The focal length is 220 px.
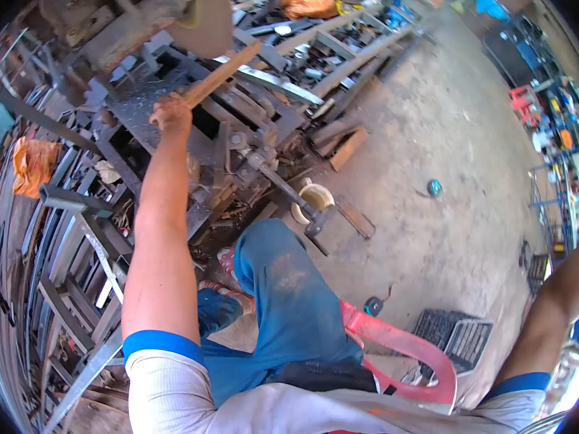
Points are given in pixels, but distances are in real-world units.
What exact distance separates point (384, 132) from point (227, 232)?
90.4cm

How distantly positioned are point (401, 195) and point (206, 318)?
3.259 ft

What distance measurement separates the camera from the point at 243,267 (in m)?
0.47

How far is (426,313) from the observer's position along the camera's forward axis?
3.116ft

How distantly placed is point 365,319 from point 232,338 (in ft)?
2.18

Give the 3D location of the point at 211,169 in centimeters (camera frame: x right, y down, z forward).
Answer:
(-18.6, -11.5, 50.1)

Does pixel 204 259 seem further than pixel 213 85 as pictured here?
Yes

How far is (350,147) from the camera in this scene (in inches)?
37.84

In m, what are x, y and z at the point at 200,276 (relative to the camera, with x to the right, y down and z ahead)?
(-0.364, 0.244, 0.834)

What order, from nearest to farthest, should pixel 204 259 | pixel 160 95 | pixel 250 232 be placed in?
pixel 250 232, pixel 160 95, pixel 204 259

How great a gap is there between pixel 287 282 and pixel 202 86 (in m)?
0.51

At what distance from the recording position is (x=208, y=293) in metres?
0.75

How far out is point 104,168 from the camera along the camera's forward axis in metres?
0.71

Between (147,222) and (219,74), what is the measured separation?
18.31 inches

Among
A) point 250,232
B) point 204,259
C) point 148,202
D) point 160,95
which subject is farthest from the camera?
point 204,259

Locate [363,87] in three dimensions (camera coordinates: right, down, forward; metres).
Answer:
(0.400, -0.702, 1.010)

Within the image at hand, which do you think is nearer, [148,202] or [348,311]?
[148,202]

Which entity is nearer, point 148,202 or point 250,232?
point 148,202

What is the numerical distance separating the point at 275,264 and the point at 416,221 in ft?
2.94

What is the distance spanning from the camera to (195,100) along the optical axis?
475mm

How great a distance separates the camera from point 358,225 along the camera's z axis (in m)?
0.95

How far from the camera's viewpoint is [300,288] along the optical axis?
0.41 metres

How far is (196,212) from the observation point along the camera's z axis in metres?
0.65
